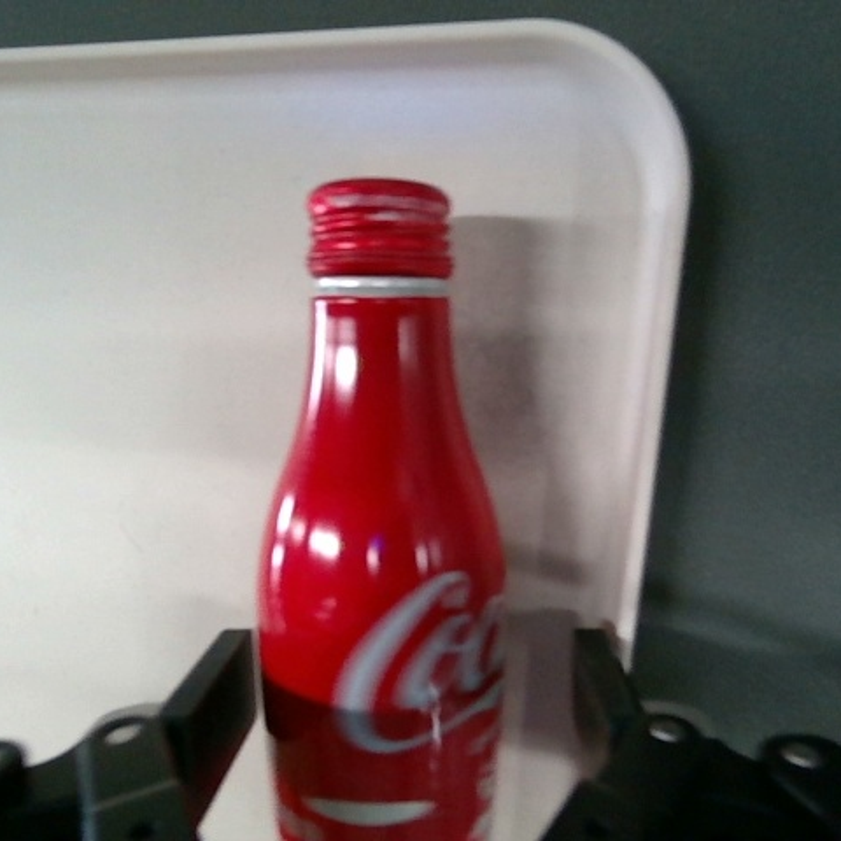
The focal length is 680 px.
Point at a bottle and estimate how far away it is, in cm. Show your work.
Location: (381, 570)
Edges: (274, 509), (491, 509)
Span in the image = 491 - 274 = 217 px
Real span ~ 4.2 cm
Distance = focal length * real span / span in the image = 680 * 4.2 / 217 = 13.2 cm
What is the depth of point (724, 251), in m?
0.142
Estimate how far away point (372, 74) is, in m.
0.159
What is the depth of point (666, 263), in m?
0.143
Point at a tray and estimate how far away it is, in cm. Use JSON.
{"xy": [93, 219], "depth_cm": 18.8}
